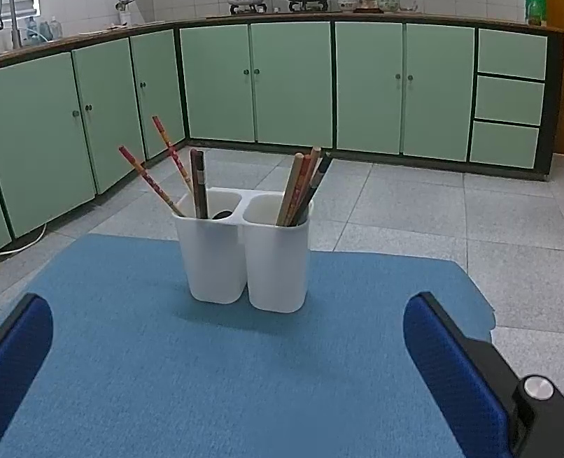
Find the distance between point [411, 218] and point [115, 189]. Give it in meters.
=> Roughly 1.41 m in a straight line.
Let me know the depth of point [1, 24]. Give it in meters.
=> Depth: 1.40 m.
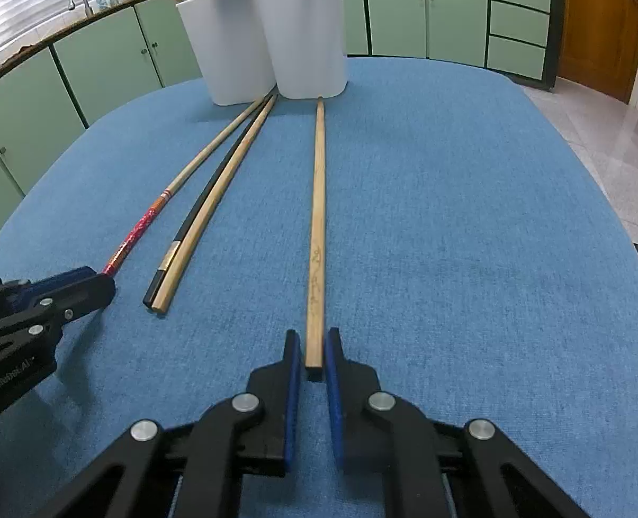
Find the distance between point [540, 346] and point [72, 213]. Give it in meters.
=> Roughly 0.33 m in a straight line.
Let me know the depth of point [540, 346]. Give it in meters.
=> Depth: 0.11 m.
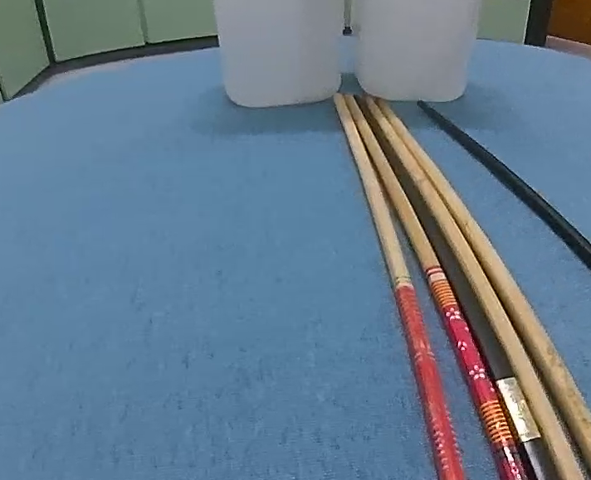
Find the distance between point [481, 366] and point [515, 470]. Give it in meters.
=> Roughly 0.03 m in a straight line.
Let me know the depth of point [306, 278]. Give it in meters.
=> Depth: 0.17 m.
